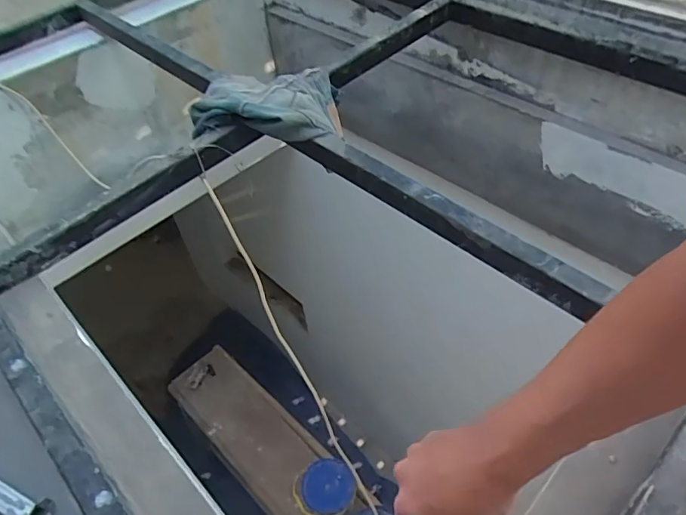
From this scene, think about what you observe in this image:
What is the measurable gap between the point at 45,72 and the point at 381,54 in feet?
3.394

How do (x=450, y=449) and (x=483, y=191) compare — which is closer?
(x=450, y=449)

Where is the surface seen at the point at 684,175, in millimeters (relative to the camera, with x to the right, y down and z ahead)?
(761, -183, 1140)

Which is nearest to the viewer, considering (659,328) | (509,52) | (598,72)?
(659,328)

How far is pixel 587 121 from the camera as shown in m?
1.230

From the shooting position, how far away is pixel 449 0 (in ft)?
4.240

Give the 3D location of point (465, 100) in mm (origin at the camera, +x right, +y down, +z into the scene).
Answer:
(349, -448, 1461)

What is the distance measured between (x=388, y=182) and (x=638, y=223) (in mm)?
741

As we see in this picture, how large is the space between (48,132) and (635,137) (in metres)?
1.640

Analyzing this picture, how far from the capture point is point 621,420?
0.361 m

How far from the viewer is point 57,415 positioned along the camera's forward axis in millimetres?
672

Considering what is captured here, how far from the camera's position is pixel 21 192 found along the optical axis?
1563mm

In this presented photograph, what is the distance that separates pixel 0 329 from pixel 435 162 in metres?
1.301

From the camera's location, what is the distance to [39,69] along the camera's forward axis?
1526 millimetres

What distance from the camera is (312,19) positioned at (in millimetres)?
1921

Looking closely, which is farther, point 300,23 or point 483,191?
point 300,23

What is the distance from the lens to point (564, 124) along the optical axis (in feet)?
4.177

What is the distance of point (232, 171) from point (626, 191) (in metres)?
1.439

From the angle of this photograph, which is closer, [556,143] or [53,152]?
[556,143]

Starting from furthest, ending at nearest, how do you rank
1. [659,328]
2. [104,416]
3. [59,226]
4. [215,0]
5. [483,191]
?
[215,0] → [483,191] → [59,226] → [104,416] → [659,328]

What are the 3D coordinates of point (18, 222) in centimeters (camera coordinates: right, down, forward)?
(-100.4, -10.9, 158.2)

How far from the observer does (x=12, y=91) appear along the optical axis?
1.481 m

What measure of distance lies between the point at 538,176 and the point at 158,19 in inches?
53.05
